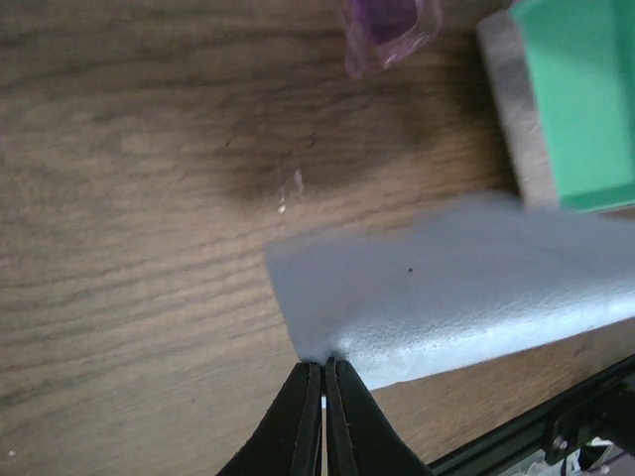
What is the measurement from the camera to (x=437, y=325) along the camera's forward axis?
10.1 cm

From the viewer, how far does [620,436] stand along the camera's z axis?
0.406 metres

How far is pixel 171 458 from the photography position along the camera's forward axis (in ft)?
0.728

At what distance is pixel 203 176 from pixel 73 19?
7.7cm

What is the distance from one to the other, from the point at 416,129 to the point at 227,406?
200 mm

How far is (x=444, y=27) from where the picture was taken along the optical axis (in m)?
0.223

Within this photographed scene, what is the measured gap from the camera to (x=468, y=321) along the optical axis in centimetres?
10.3

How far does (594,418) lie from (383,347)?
0.469 meters

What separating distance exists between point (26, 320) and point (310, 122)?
6.36 inches

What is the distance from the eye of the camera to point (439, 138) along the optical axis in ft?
0.797

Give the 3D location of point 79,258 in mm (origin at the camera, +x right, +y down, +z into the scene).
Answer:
(-108, 8, 173)

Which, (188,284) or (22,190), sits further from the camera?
(188,284)

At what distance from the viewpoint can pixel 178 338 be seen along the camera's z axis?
0.203 meters

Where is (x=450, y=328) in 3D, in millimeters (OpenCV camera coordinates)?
(34, 23, 101)

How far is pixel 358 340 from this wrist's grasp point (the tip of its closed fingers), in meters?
0.013

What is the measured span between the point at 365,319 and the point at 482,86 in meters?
0.208

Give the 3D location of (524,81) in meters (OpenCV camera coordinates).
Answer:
(0.099, -0.078, 0.187)

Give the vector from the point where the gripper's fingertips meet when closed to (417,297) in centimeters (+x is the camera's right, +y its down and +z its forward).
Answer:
(2.7, -1.8, 1.7)

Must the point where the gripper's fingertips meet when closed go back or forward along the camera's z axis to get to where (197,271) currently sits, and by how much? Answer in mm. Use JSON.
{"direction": "forward", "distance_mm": 103}

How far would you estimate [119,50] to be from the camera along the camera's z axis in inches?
6.23

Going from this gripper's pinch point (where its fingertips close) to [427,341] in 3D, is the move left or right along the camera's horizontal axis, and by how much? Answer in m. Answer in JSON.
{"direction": "right", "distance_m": 0.026}

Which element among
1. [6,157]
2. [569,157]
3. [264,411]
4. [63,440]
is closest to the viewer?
[6,157]

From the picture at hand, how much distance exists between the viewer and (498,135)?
26.5cm

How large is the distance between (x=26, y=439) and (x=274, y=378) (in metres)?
0.125

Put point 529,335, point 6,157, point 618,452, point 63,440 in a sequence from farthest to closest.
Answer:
point 618,452, point 63,440, point 6,157, point 529,335

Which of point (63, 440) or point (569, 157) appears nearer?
point (63, 440)

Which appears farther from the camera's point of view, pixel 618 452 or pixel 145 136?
pixel 618 452
